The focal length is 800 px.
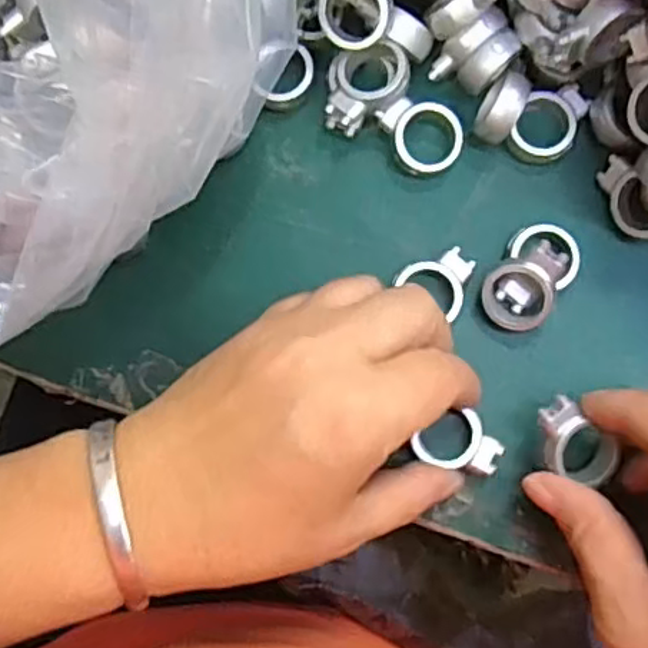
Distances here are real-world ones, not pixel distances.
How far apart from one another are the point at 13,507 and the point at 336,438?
91 millimetres

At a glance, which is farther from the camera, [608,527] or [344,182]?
[344,182]

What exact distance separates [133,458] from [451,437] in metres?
0.122

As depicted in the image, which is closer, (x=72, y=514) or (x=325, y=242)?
(x=72, y=514)

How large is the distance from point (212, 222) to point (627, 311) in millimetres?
162

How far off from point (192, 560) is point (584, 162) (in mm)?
204

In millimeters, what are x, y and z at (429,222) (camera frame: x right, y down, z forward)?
(40, -39, 303)

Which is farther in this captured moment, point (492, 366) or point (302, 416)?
point (492, 366)

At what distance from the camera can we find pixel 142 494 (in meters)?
0.223

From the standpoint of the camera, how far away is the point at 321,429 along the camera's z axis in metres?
0.223

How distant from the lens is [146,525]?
0.221 meters

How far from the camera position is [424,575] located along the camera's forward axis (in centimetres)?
65.5

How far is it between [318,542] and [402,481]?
4.1 centimetres

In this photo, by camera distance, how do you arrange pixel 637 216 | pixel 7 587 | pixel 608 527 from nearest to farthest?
1. pixel 7 587
2. pixel 608 527
3. pixel 637 216

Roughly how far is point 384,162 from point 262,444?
13.5 cm

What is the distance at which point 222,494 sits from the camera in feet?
0.726

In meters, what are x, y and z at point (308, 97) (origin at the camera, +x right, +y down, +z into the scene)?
(-0.006, -0.087, 0.309)

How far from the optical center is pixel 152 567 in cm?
22.1

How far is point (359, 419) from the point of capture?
224 mm

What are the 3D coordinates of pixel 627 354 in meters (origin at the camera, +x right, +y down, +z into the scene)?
(0.115, 0.011, 0.299)

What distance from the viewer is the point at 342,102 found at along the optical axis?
0.293 m

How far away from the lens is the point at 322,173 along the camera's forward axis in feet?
1.018

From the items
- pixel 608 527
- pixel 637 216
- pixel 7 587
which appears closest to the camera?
pixel 7 587
